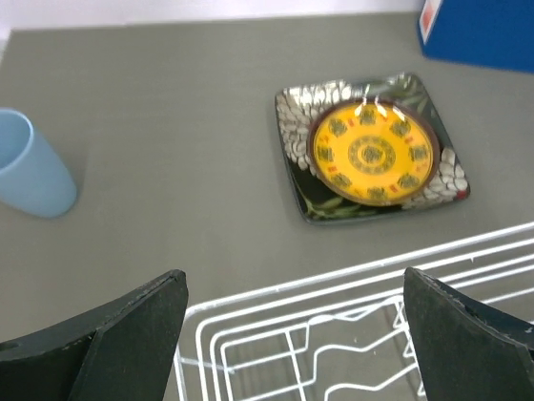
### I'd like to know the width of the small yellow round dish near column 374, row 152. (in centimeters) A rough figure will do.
15 cm

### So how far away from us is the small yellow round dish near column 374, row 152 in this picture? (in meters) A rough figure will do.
0.44 m

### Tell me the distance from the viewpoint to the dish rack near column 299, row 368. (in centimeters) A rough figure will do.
35 cm

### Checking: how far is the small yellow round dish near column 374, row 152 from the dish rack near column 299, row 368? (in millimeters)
255 mm

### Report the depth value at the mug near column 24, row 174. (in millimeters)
340 mm

